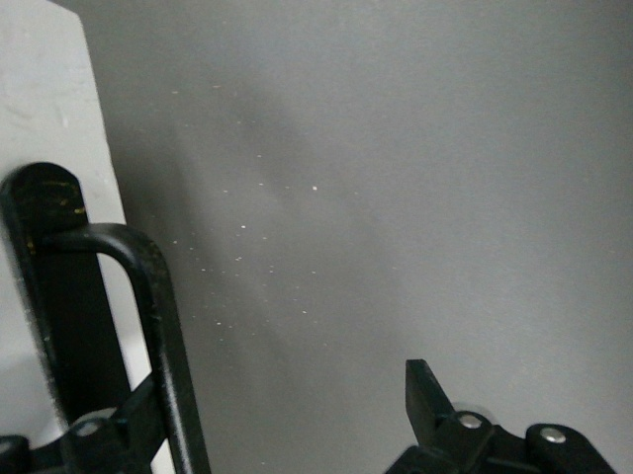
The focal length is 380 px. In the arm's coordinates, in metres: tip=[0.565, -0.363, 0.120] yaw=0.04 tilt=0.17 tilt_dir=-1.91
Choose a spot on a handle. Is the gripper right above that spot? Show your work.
Handle: at (149, 297)
Where the gripper would land: (316, 283)
Error right in the image ≈ -0.038 m
Error up in the image ≈ 0.057 m (measured in the arm's xy plane; from this camera angle, the point appears below the landing spot)
Image right, in the arm's axes = (cos(yaw), sin(yaw)) = (cos(0.04), sin(0.04)) = (0.999, 0.040)
Image up, in the arm's axes = (-sin(yaw), cos(yaw)) = (-0.040, 0.999)
Move = error right · image right + error up · image up = -0.038 · (0.999, 0.040) + 0.057 · (-0.040, 0.999) = (-0.040, 0.055) m
Target = tip + move = (0.565, -0.363) + (-0.040, 0.055) = (0.525, -0.308) m
Length of the move = √((-0.040)² + 0.055²) = 0.068 m
Lined up (within 0.02 m)? 0.068 ≥ 0.02, so no
